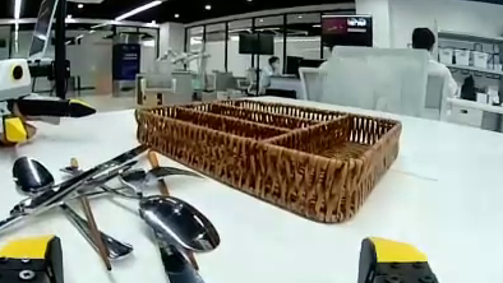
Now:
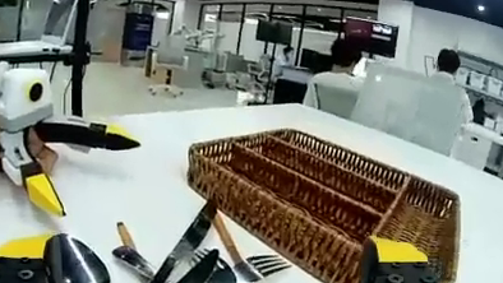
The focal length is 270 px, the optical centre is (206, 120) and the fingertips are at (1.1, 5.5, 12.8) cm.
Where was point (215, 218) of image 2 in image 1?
[149, 153]
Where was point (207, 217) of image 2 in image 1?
[139, 150]
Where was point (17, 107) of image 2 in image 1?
[3, 83]
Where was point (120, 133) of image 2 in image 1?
[82, 102]
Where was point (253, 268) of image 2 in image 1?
[164, 169]
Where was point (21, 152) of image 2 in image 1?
[5, 111]
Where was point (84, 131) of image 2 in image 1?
[54, 104]
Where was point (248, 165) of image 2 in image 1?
[190, 119]
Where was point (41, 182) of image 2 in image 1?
[16, 122]
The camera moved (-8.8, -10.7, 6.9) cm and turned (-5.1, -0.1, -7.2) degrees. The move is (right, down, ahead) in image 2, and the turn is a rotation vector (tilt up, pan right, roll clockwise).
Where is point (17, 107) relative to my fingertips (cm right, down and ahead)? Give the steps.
In image 1: (3, 83)
Lens distortion: too large to triangulate
Depth ≈ 24.5 cm
Right of the camera ≈ -20.9 cm
Down from the camera ≈ -1.4 cm
Offset = (right, down, depth) - fingertips = (-20.9, -1.4, 24.5) - (1.1, 5.5, 12.8) = (-22.0, -6.9, 11.7) cm
Between the fingers? no
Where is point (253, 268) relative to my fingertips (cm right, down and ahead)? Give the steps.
In image 1: (164, 169)
Lens distortion: too large to triangulate
Depth ≈ 20.6 cm
Right of the camera ≈ 4.1 cm
Down from the camera ≈ 12.9 cm
Offset = (right, down, depth) - fingertips = (4.1, 12.9, 20.6) - (1.1, 5.5, 12.8) = (3.0, 7.4, 7.8) cm
Between the fingers? no
